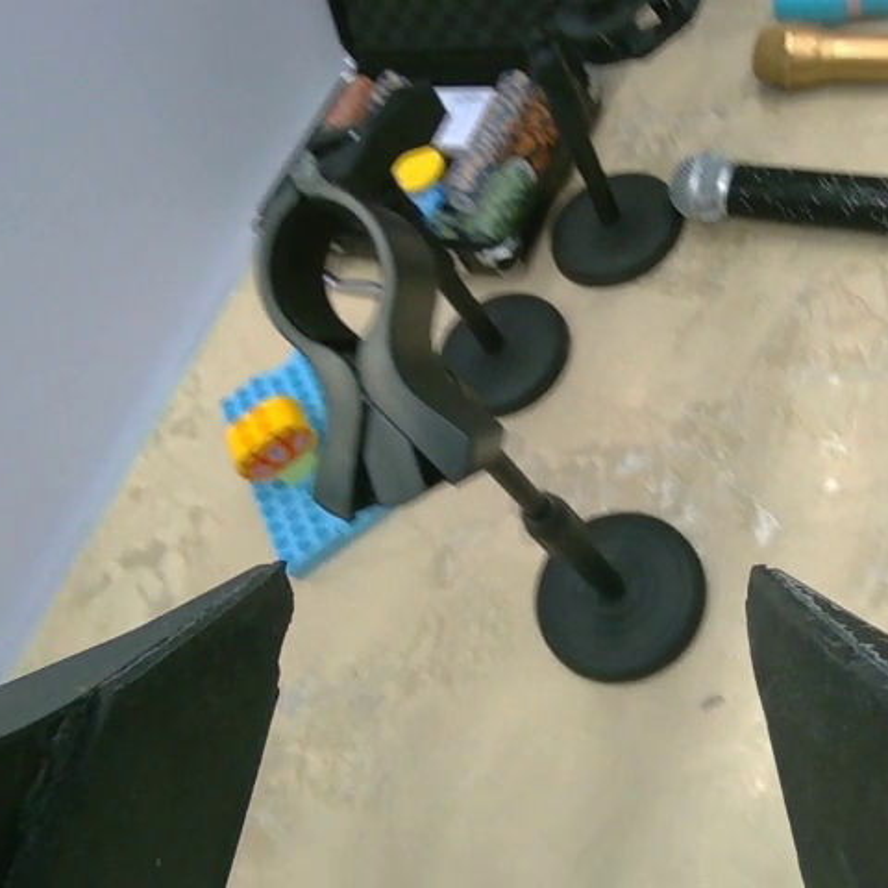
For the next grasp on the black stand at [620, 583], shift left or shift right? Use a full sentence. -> To center on the black stand at [620, 583], the arm must translate right.
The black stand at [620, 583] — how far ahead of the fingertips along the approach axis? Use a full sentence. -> The approach-axis offset between the TCP and the black stand at [620, 583] is 18.4 cm.
